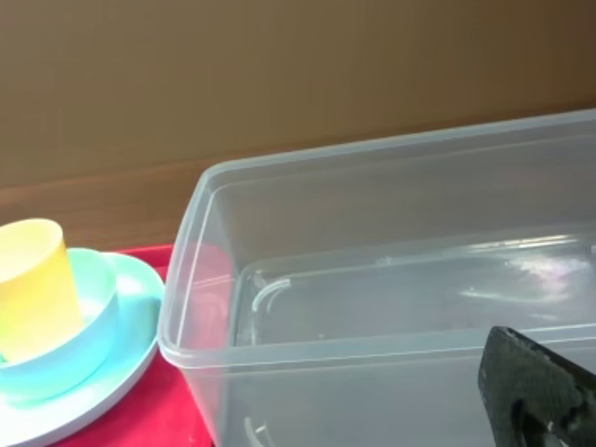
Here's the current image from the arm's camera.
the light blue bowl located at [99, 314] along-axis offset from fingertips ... 181 mm
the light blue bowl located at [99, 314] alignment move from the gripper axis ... Left by 88 mm; down by 150 mm
